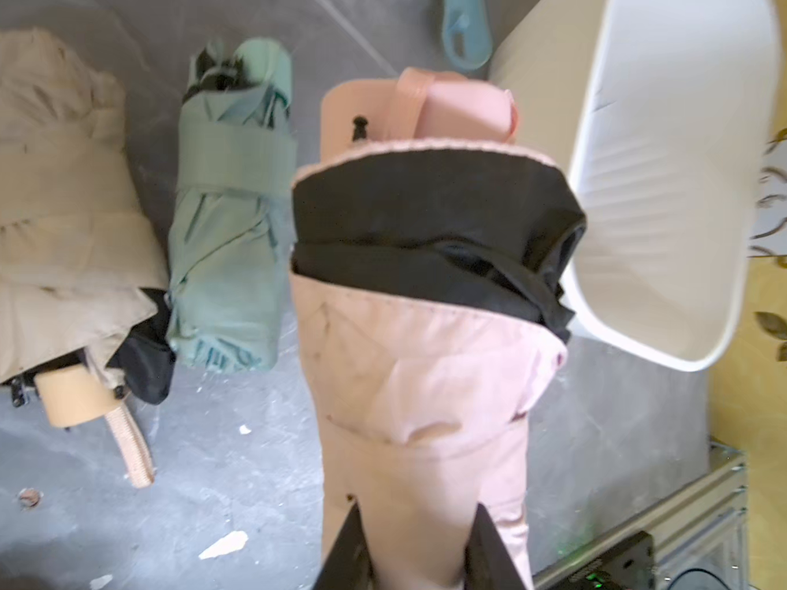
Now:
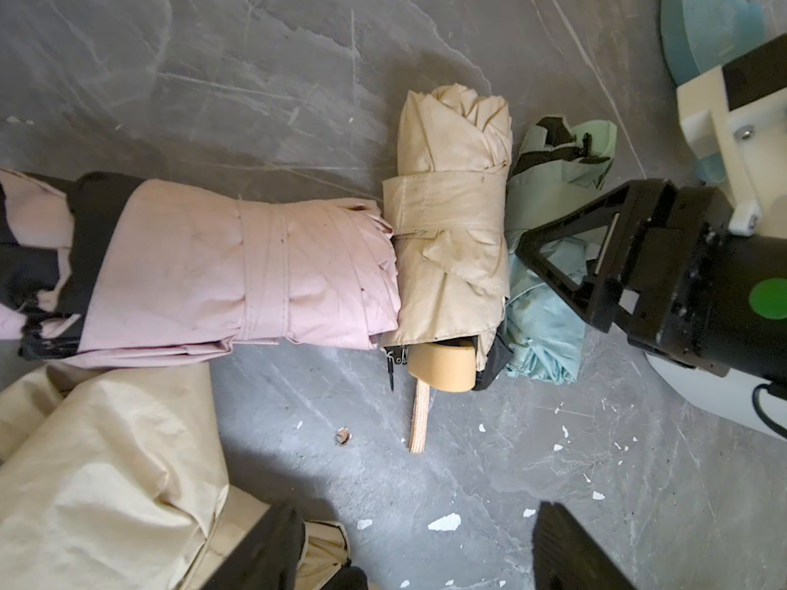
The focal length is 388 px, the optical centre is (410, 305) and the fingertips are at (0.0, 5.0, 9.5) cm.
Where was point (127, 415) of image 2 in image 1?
out of view
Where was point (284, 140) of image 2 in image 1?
out of view
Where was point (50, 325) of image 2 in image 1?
out of view
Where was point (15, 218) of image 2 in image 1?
out of view
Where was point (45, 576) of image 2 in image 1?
out of view
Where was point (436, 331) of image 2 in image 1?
[20, 360]
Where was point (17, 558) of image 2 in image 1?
out of view
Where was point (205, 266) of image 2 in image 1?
out of view
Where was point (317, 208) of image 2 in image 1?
out of view
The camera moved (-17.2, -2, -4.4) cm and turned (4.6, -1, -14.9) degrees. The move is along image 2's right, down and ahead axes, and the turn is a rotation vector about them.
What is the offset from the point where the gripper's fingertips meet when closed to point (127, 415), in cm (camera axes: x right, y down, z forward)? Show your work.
In image 1: out of view, so can't triangulate
Estimated depth ~ 15.1 cm
Right of the camera ~ -11.1 cm
Down from the camera ~ 4.0 cm
From the fingertips = (right, down, depth) - fingertips = (-11.1, 4.0, 15.1) - (0.0, 5.0, 9.5) = (-11.1, -1.0, 5.6) cm
Is that point where the fingertips would close? no
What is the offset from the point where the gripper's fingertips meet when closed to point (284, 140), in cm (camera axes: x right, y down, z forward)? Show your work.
In image 1: out of view, so can't triangulate
Estimated depth ~ 21.7 cm
Right of the camera ~ -7.1 cm
Down from the camera ~ -8.7 cm
From the fingertips = (right, down, depth) - fingertips = (-7.1, -8.7, 21.7) - (0.0, 5.0, 9.5) = (-7.1, -13.7, 12.2) cm
Is that point where the fingertips would close? no
